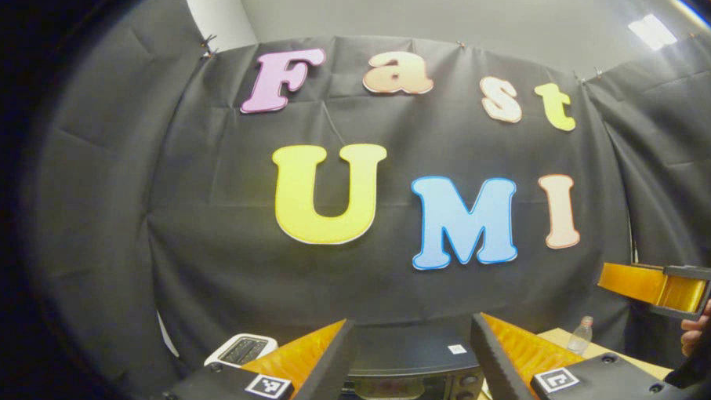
Which is closest to the camera between the toaster at (241,349) and the spot at pixel (448,315)?
Answer:
the toaster at (241,349)
Which is closest to the camera between the spot at pixel (390,378) and the spot at pixel (527,206)?
Answer:
the spot at pixel (390,378)
Which is closest to the camera between the spot at pixel (195,229) and the spot at pixel (386,376)?
Answer:
the spot at pixel (386,376)
Which is closest to the camera between the spot at pixel (372,213) and the spot at pixel (311,337)?
Answer:
the spot at pixel (311,337)
Calculate the distance from the spot at pixel (386,376) to the toaster at (241,349). Round it.
Answer:
14 inches
Can you estimate how far the spot at pixel (195,229) is from the spot at pixel (527,206)? Round it.
Answer:
44 inches
Distance of the spot at pixel (448,315) relative to the spot at pixel (390,378)? Round it.
Answer:
16 inches
